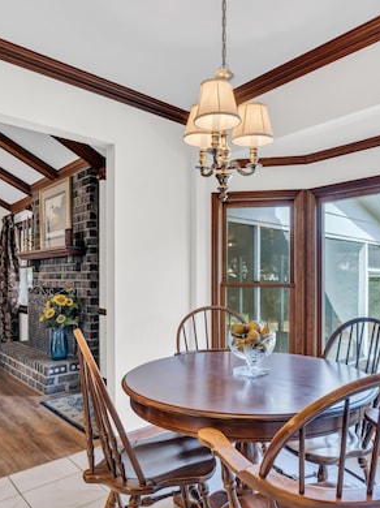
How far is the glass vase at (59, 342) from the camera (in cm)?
457.8
